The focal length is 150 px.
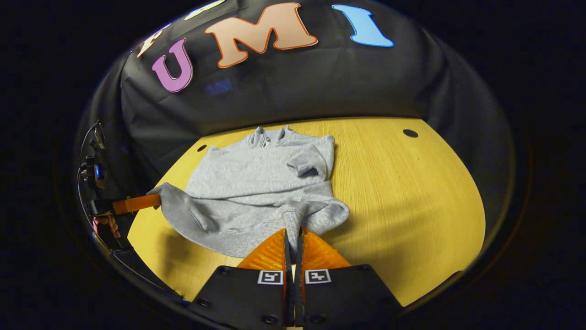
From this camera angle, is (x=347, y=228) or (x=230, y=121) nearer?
(x=347, y=228)

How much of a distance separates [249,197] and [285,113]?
1.329ft

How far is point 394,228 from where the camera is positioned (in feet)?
0.586

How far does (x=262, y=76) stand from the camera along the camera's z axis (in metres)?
0.433

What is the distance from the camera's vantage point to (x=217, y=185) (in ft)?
1.001

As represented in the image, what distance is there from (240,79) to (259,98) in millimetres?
123

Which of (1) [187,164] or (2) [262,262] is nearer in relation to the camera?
(2) [262,262]

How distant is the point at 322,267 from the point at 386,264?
0.515 ft

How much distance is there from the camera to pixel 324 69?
391 millimetres

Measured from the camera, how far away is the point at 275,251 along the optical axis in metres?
0.095

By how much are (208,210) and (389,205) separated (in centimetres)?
35.3

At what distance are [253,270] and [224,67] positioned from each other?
63.5 centimetres

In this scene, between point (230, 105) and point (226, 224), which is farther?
point (230, 105)

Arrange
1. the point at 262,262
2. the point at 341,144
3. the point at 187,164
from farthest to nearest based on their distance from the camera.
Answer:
the point at 187,164
the point at 341,144
the point at 262,262

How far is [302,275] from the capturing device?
2.56 inches

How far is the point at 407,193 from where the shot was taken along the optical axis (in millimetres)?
219

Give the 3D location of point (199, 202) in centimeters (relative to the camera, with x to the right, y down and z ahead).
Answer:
(-21.6, 8.8, 27.8)

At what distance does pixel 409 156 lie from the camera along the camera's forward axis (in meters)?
0.288

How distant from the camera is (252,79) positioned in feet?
1.446

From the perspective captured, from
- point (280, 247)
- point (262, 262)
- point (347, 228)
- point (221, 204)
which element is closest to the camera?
point (262, 262)

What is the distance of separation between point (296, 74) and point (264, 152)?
0.341 meters

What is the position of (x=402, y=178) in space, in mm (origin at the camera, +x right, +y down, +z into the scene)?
(228, 24, 246)

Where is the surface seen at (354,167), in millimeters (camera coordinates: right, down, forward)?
(132, -3, 302)
